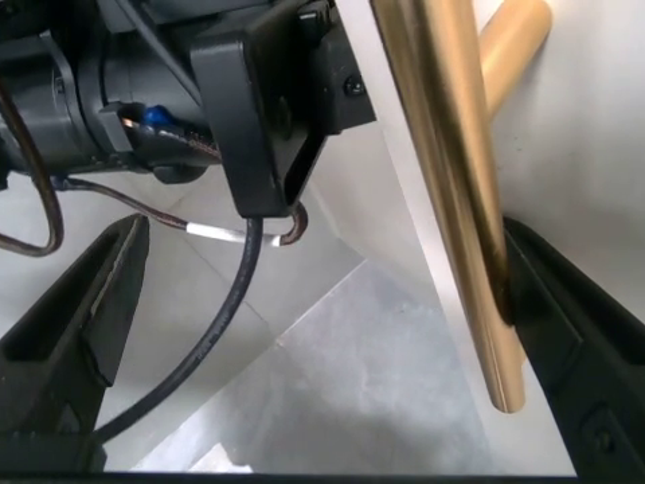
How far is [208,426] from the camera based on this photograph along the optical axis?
0.835 metres

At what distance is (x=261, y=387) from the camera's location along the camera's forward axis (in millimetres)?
843

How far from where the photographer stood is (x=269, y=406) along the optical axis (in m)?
0.816

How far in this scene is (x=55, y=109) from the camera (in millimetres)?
160

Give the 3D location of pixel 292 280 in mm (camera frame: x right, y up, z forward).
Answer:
(-57, -70, 816)

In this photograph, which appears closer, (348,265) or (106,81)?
(106,81)

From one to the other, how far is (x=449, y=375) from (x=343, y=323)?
21.4cm

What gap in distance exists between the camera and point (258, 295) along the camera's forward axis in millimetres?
795

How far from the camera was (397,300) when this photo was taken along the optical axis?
83.1cm

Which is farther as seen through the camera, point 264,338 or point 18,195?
point 264,338

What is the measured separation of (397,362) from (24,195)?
2.010 feet

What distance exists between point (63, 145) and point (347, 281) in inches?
29.35

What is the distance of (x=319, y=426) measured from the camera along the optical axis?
76.4cm

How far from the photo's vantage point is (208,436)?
82.4 cm

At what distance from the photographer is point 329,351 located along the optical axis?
32.66 inches

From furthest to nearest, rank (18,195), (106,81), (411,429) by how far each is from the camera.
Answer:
(411,429)
(18,195)
(106,81)

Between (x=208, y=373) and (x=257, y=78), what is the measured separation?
0.800 metres

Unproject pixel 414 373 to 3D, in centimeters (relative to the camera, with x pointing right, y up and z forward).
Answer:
(15.1, -21.7, 74.7)

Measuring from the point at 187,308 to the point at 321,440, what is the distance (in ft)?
1.045

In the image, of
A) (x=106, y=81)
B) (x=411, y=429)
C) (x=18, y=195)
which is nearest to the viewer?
(x=106, y=81)

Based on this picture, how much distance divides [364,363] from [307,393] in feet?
0.392

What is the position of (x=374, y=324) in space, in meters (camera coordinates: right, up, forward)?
(0.093, -0.151, 0.821)

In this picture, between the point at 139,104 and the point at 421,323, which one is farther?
the point at 421,323
